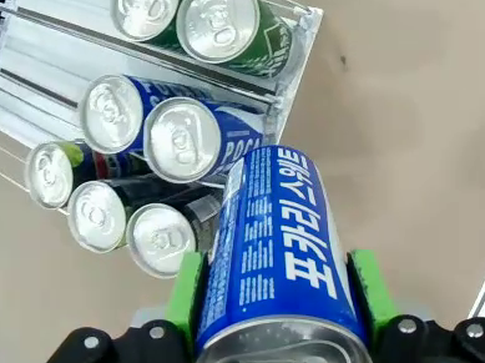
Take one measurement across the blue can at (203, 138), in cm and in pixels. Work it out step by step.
True size ≈ 4.7 cm
Edge pixels: (203, 100), (203, 180)
Apparent size = 180 - 100 = 80 px
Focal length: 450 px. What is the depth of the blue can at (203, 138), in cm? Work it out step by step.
Depth = focal length · true size / apparent size = 450 · 4.7 / 80 = 26.4 cm
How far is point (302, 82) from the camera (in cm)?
39.1
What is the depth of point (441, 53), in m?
0.364
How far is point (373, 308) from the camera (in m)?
0.115
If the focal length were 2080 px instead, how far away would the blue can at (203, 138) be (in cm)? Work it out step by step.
Depth = focal length · true size / apparent size = 2080 · 4.7 / 80 = 122.2 cm
